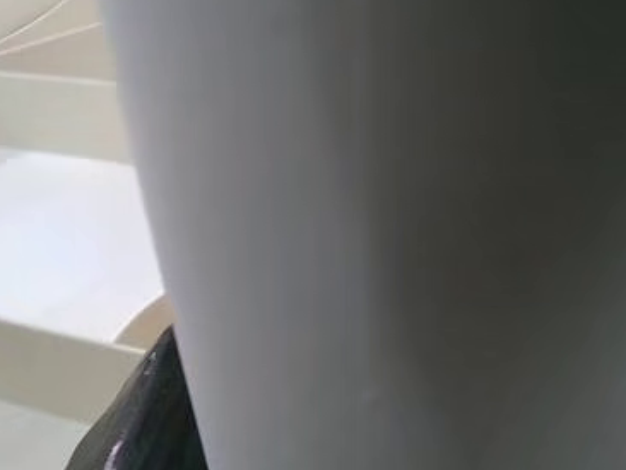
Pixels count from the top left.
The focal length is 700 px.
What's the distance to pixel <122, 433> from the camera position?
6.3cm or so.
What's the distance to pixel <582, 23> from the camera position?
3.9cm or so.
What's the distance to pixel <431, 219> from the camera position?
4.6cm or so.
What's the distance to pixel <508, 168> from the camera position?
4.3cm or so.
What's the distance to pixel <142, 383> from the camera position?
6.7cm or so.
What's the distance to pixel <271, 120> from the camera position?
4.6cm or so.
